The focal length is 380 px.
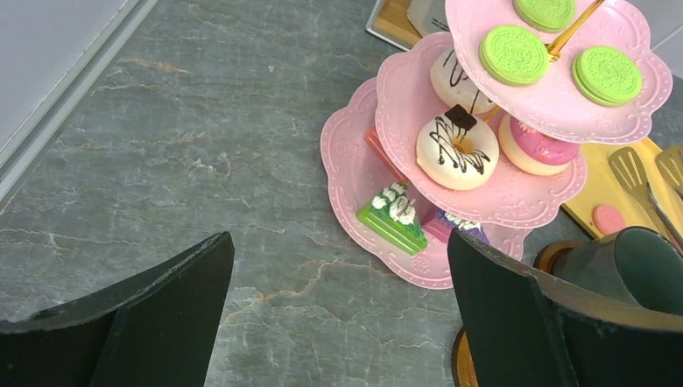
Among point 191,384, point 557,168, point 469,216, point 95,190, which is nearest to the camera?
point 191,384

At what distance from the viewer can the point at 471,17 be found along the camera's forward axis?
9.95 inches

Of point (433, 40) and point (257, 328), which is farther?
point (433, 40)

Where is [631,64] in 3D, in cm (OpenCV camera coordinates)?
(19.4, -8.7, 24.9)

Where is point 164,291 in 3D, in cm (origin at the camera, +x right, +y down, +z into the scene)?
(-4.2, 2.3, 9.0)

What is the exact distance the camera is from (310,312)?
1.140 ft

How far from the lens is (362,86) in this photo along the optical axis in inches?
17.28

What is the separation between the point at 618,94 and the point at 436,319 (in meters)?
0.246

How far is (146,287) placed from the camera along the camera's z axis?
8.9cm

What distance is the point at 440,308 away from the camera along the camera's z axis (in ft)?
1.244

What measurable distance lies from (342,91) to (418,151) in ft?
0.612

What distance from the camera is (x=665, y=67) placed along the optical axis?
25.0cm

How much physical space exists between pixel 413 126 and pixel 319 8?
27.4 centimetres

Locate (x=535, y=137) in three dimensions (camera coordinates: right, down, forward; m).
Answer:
(0.162, -0.047, 0.313)

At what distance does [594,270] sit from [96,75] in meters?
0.537

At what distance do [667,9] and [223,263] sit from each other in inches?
30.62

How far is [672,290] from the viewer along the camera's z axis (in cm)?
35.6

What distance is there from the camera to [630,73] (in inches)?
9.69

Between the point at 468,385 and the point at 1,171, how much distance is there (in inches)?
19.61

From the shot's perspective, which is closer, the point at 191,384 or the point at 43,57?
the point at 191,384

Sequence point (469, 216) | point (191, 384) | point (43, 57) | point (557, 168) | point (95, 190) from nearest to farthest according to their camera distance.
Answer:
point (191, 384), point (469, 216), point (557, 168), point (95, 190), point (43, 57)

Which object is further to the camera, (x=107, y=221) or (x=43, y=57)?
(x=43, y=57)

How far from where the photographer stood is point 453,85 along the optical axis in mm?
326
